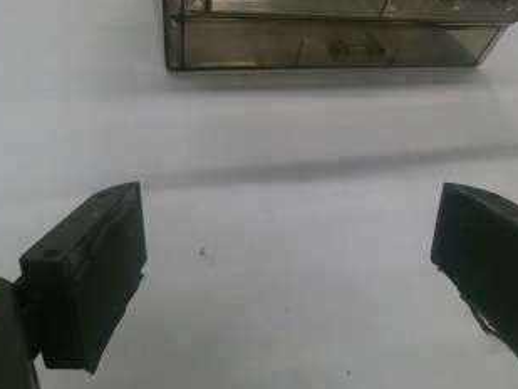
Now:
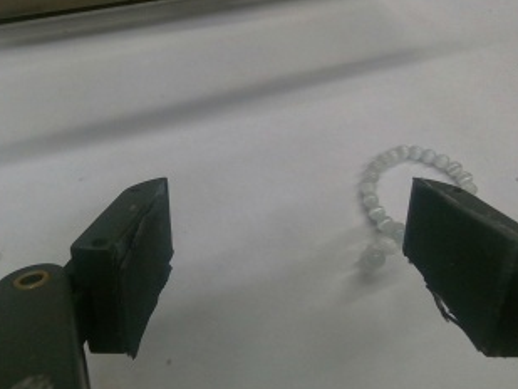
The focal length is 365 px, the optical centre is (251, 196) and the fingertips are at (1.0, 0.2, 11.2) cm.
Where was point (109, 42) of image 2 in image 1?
[279, 99]
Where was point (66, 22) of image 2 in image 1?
[244, 76]
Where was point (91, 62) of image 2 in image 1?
[266, 113]
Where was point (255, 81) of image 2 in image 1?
[397, 151]
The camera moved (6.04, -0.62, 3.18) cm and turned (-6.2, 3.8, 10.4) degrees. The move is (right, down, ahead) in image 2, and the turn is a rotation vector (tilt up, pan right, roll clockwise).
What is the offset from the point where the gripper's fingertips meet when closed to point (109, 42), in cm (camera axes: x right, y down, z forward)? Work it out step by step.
Match in image 1: (279, 99)
Lens distortion: small
Without the rotation = (279, 99) rotated by (6.2, -3.8, -10.4) degrees = (233, 54)
Disparity in x = 233 - 109 = 124 px
Pixels from centre = 233 - 251 = -18 px
Depth = (focal length * move right - pixels from centre * move ahead) / disparity = (365 * 6.04 - (-18) * 3.18) / 124 = (2204.6 - (-57.24)) / 124 = 2261.84 / 124 = 18.2 cm
Right of the camera = (x - centre x) * depth / focal length = (109 - 251) * 18.2 / 365 = -7.1 cm
Down from the camera = (y - centre y) * depth / focal length = (42 - 196) * 18.2 / 365 = -7.7 cm
Offset = (right, down, depth) - fingertips = (-7.1, -7.7, 18.2) - (1.0, 0.2, 11.2) = (-8.1, -7.9, 7.0) cm
If I closed now, would that point be between the fingertips? no
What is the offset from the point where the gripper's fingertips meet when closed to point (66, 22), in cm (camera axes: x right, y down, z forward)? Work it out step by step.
Match in image 1: (244, 76)
Lens distortion: small
Without the rotation = (244, 76) rotated by (6.2, -3.8, -10.4) degrees = (193, 36)
Disparity in x = 193 - 66 = 127 px
Pixels from centre = 193 - 251 = -58 px
Depth = (focal length * move right - pixels from centre * move ahead) / disparity = (365 * 6.04 - (-58) * 3.18) / 127 = (2204.6 - (-184.44)) / 127 = 2389.04 / 127 = 18.8 cm
Right of the camera = (x - centre x) * depth / focal length = (66 - 251) * 18.8 / 365 = -9.5 cm
Down from the camera = (y - centre y) * depth / focal length = (22 - 196) * 18.8 / 365 = -9.0 cm
Offset = (right, down, depth) - fingertips = (-9.5, -9.0, 18.8) - (1.0, 0.2, 11.2) = (-10.5, -9.2, 7.6) cm
If I closed now, would that point be between the fingertips? no
